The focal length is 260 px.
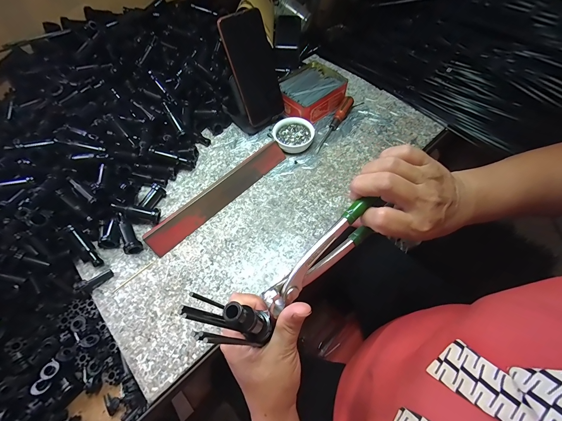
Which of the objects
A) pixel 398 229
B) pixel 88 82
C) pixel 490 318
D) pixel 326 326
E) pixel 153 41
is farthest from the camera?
pixel 326 326

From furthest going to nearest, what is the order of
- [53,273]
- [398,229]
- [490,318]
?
[53,273], [490,318], [398,229]

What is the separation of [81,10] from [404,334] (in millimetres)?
770

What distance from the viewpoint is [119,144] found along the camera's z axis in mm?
450

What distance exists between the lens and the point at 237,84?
44.6cm

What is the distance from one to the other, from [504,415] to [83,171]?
55.6 centimetres

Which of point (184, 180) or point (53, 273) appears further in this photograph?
point (184, 180)

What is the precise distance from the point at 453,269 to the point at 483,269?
0.126ft

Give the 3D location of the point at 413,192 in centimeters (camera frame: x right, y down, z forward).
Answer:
(10.9, -1.5, 21.5)

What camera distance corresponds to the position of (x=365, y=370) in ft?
1.08

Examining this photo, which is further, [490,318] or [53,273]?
[53,273]

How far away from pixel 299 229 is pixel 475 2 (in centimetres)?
55.9

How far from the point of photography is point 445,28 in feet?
1.73

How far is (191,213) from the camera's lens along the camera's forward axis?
0.40 m

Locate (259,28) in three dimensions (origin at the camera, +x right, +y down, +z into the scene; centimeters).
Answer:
(-3.6, -30.3, 43.4)

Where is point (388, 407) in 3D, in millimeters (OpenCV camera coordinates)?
(99, 182, 241)

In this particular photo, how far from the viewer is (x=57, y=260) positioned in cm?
36.5

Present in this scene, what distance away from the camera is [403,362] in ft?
0.92

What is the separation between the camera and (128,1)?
531mm

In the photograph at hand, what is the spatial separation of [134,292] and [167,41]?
0.48 metres

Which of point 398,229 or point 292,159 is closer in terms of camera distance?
point 398,229

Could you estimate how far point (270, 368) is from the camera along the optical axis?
21.5cm

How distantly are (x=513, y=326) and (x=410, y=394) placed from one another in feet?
0.35
